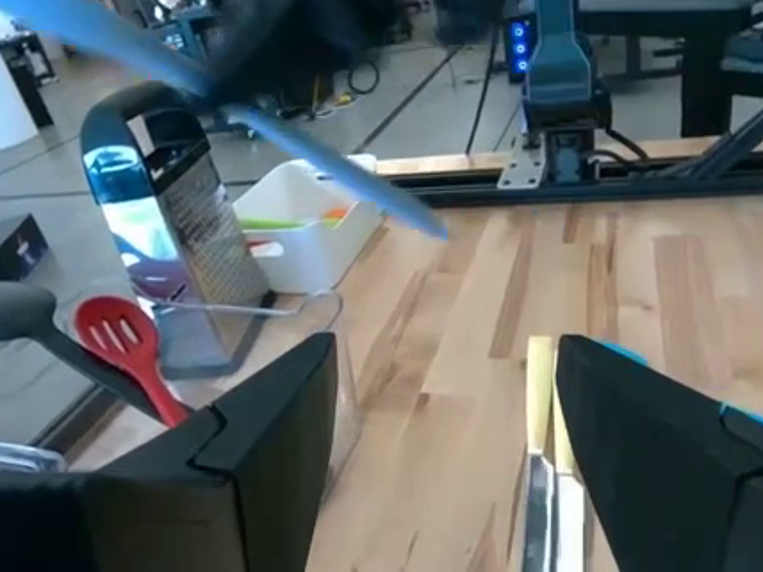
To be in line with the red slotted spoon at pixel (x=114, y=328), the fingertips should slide 0.238 metres to the left.
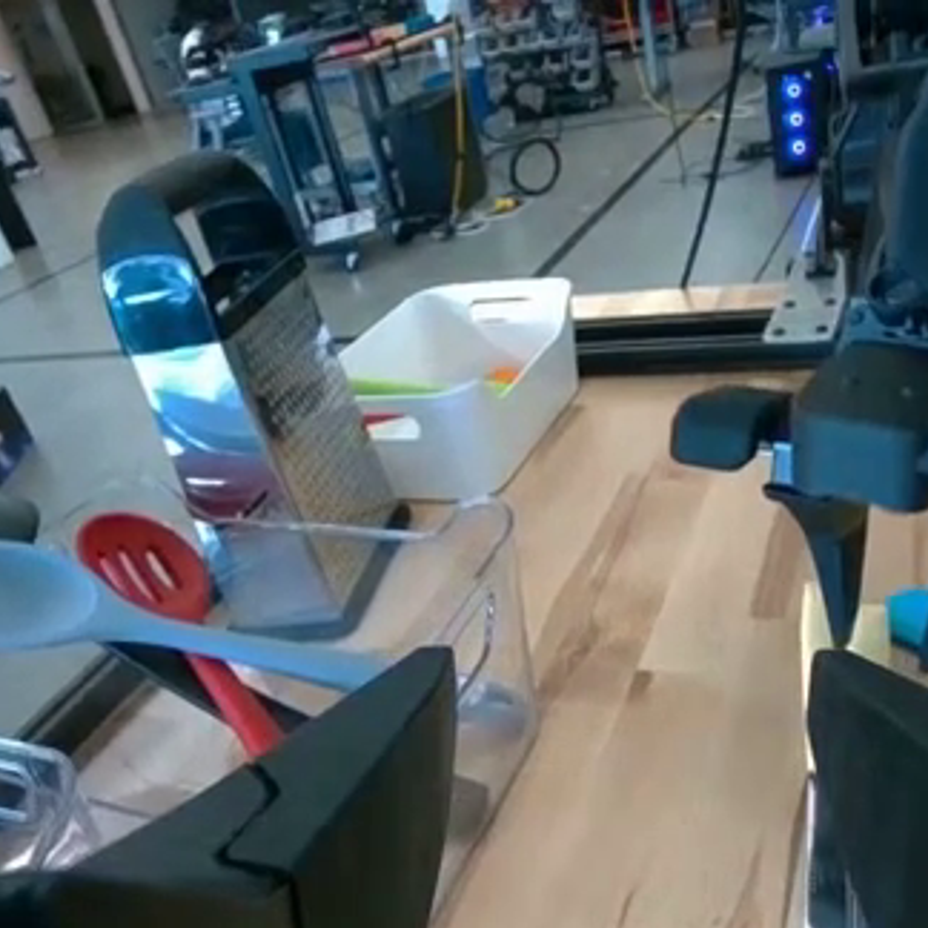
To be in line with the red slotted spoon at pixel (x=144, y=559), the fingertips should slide 0.217 metres to the left.
